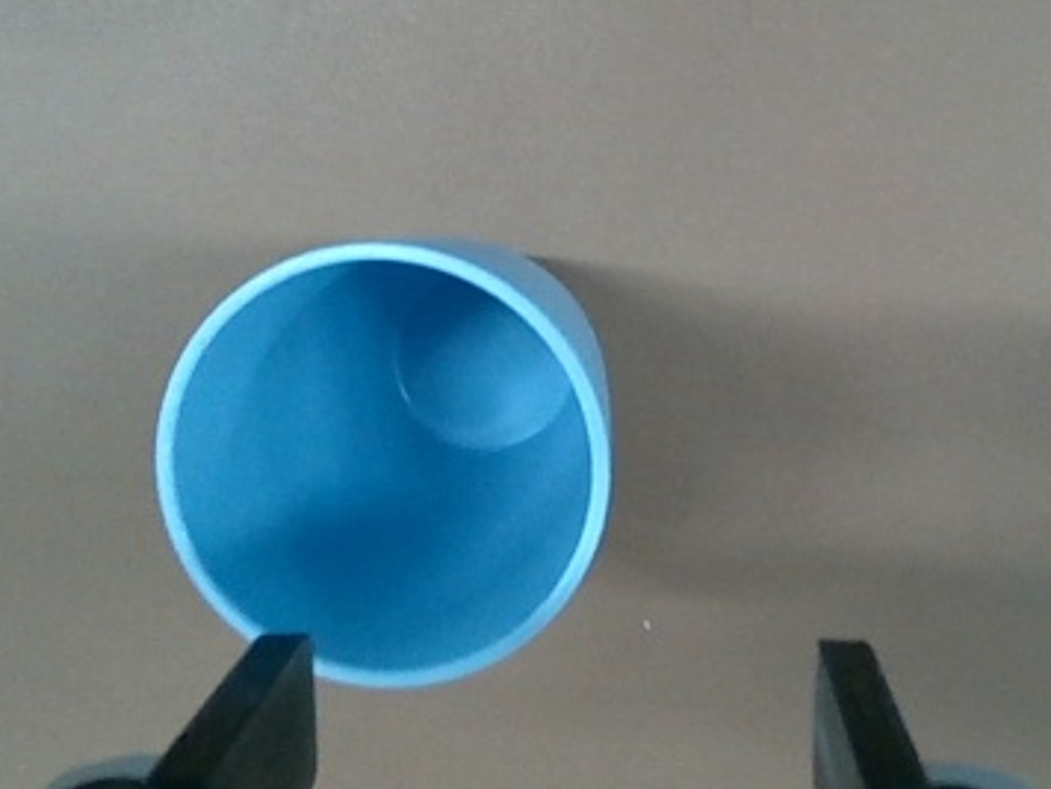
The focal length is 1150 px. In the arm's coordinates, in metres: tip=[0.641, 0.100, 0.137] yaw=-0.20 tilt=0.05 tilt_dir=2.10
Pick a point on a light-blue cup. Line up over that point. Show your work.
Light-blue cup: pixel (388, 444)
Going straight down, the gripper lands at: (620, 456)
Gap right in the picture ≈ -0.057 m
Gap up in the picture ≈ 0.009 m
Picture right, in the arm's axes = (cos(yaw), sin(yaw)) = (cos(-0.20), sin(-0.20)) = (0.980, -0.199)
Picture up, in the arm's axes = (-sin(yaw), cos(yaw)) = (0.199, 0.980)
Move = gap right × picture right + gap up × picture up = -0.057 × (0.980, -0.199) + 0.009 × (0.199, 0.980) = (-0.054, 0.020) m
New position = tip + move = (0.641, 0.100) + (-0.054, 0.020) = (0.587, 0.120) m
Distance to move = √((-0.054)² + 0.020²) = 0.058 m
Lined up to begin with (within 0.02 m)? 0.058 ≥ 0.02, so no
